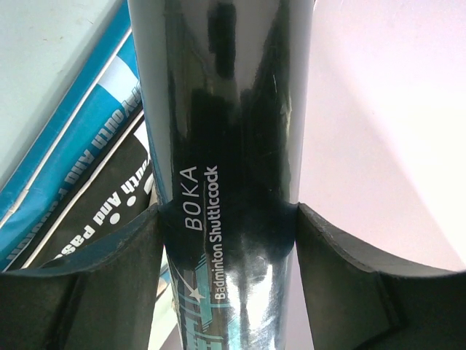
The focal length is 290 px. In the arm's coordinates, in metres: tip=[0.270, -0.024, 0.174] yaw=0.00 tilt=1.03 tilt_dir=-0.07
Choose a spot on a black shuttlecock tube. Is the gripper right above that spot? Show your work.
Black shuttlecock tube: at (225, 109)
Where the gripper would land: (34, 106)
Offset right in the image: about -0.002 m
Offset up in the image: about 0.070 m
Image right, in the arm's axes = (cos(yaw), sin(yaw)) = (cos(0.00), sin(0.00)) = (1.000, 0.000)
Image up, in the arm's axes = (-sin(yaw), cos(yaw)) = (0.000, 1.000)
Move = offset right * image right + offset up * image up = -0.002 * (1.000, 0.000) + 0.070 * (0.000, 1.000) = (-0.002, 0.070) m
Goal = tip + move = (0.270, -0.024) + (-0.002, 0.070) = (0.268, 0.046) m
Distance to move = sqrt((-0.002)^2 + 0.070^2) = 0.070 m
Lined up (within 0.02 m)? 0.070 >= 0.02, so no
